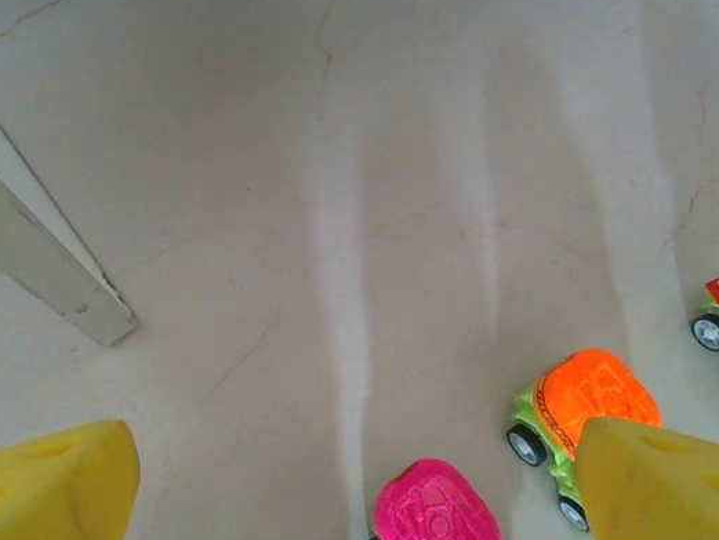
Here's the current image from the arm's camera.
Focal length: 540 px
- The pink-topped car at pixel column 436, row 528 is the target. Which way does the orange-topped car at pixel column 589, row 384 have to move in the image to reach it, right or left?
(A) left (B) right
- A
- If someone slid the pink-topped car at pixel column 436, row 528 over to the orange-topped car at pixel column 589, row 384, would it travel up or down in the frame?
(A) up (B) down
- A
